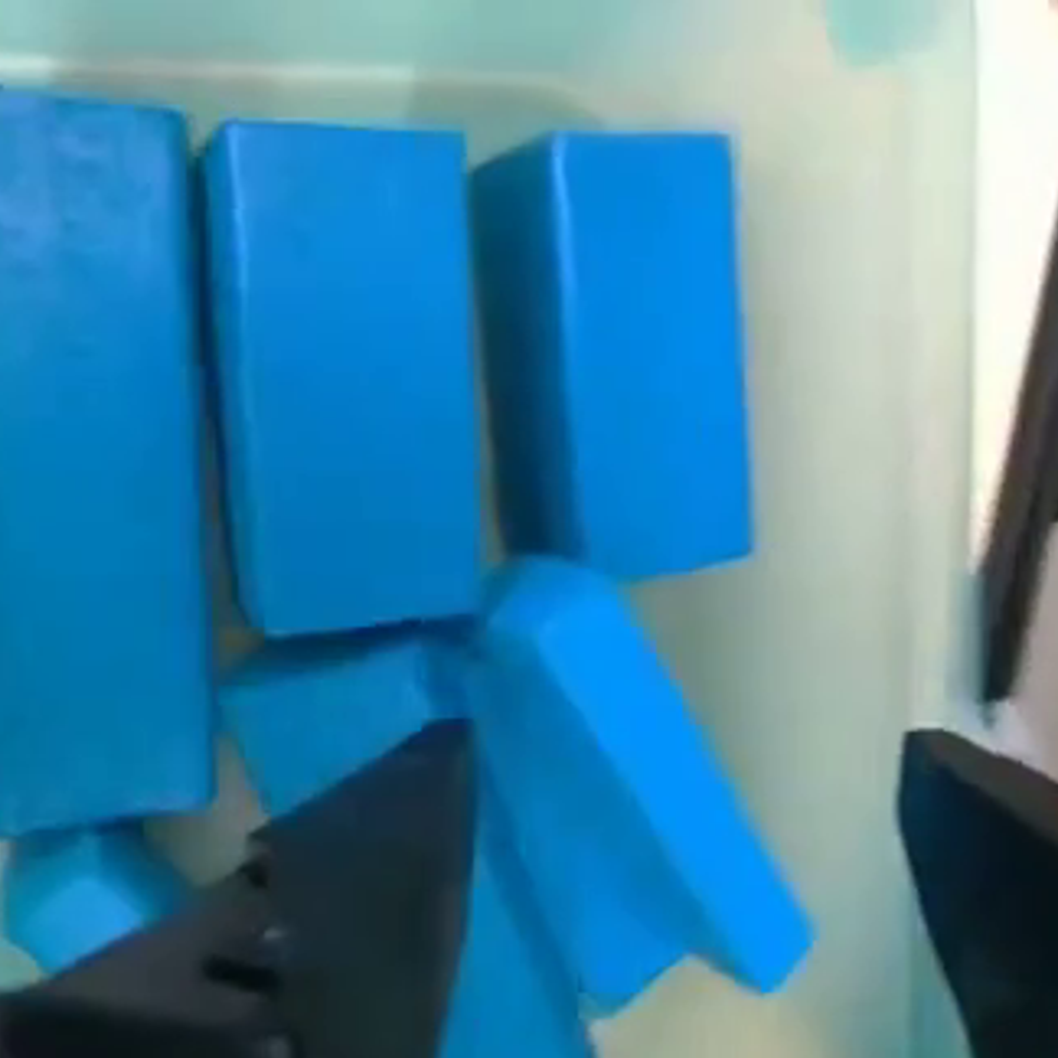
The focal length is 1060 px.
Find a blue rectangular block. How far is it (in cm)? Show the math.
Location: (631, 795)
Endpoints: (520, 845), (702, 743)
Span in the image = sqrt((702 - 520)^2 + (845 - 743)^2) = 209 px
Physical span ≈ 2.9 cm
Depth = focal length * physical span / span in the image = 1060 * 2.9 / 209 = 14.7 cm
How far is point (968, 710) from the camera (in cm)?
23.4
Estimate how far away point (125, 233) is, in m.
0.123
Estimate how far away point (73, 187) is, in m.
0.120
